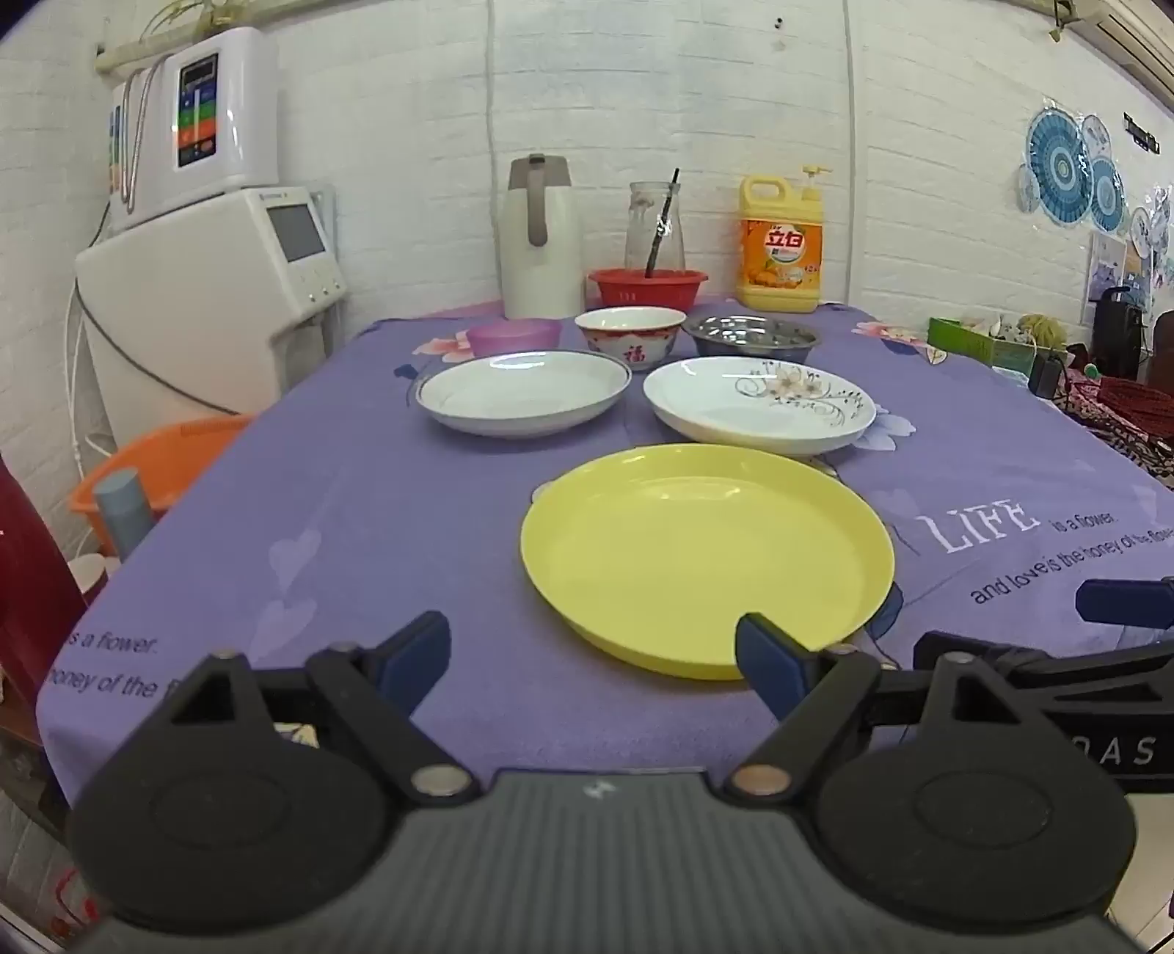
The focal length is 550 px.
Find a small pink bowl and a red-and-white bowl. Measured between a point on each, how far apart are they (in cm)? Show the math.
Small pink bowl: pixel (514, 337), depth ≈ 50.5 cm
Red-and-white bowl: pixel (629, 337), depth ≈ 49.6 cm
Offset in the image plane ≈ 11.0 cm
Depth offset = 50.5 - 49.6 = 0.9 cm
Total distance = sqrt(offset in the image plane^2 + depth offset^2) = sqrt(11.0^2 + 0.9^2) = 11.0 cm
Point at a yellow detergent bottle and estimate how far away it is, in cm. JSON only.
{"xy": [782, 246], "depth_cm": 79.9}
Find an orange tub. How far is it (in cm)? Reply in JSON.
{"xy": [162, 478], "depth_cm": 66.3}
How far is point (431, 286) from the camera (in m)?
0.876
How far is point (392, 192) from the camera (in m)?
0.786
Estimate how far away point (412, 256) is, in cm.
84.6
